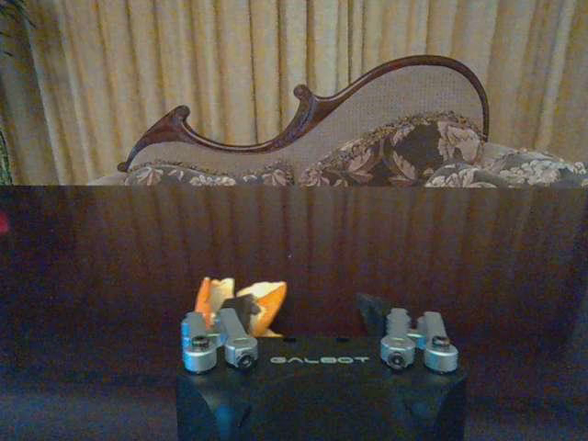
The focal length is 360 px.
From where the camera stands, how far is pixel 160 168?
1.488m

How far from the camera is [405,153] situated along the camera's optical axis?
4.410 ft

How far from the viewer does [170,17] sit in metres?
2.001

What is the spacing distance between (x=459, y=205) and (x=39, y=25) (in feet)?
8.518

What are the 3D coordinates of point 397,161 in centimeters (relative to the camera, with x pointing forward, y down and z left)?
(135.3, -23.3, -40.1)

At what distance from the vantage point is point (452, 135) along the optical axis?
131.0 centimetres

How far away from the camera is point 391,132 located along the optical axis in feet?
4.434

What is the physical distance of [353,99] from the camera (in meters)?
1.575

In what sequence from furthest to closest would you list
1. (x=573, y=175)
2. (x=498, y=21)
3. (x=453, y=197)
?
(x=498, y=21) → (x=573, y=175) → (x=453, y=197)

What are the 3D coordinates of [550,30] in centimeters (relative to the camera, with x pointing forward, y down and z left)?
(189.0, -101.9, -137.4)

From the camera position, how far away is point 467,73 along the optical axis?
1.506 m

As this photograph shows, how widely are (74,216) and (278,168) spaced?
1164 mm

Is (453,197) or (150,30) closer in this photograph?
(453,197)

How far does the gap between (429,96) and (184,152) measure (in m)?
1.100

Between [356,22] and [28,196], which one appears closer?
[28,196]

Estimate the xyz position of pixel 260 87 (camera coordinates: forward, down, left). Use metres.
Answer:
(2.087, -0.788, 0.176)

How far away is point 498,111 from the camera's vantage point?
2041mm

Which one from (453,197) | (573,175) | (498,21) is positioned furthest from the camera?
(498,21)

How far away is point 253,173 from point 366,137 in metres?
0.490

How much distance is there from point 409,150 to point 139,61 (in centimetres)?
169.1

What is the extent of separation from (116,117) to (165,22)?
65.3cm

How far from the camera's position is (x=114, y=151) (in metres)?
2.323

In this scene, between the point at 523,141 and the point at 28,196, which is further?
the point at 523,141
